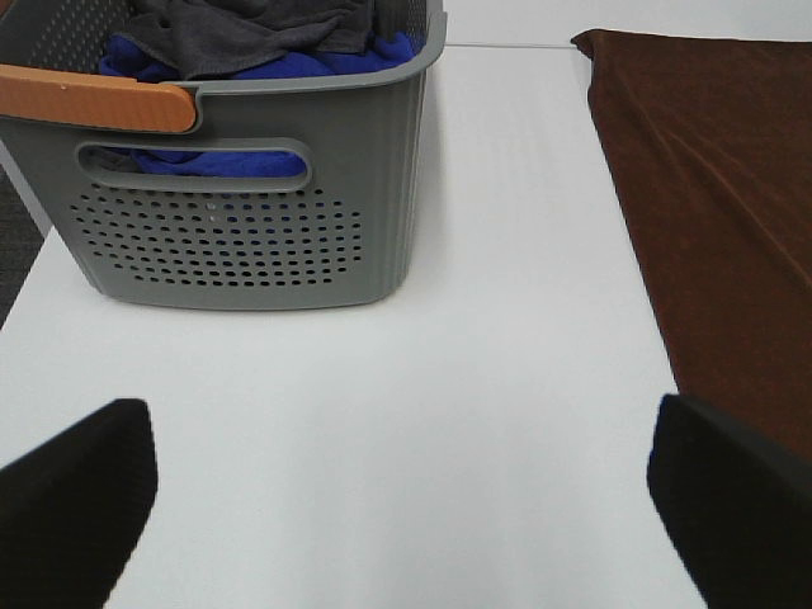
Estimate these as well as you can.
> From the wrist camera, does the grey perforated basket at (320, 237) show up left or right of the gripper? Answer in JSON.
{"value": "left"}
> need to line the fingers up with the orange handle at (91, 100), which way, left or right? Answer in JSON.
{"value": "left"}
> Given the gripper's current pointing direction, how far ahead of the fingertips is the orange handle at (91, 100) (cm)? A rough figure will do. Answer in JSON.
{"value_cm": 21}
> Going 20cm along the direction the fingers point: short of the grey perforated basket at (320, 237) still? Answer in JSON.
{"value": true}
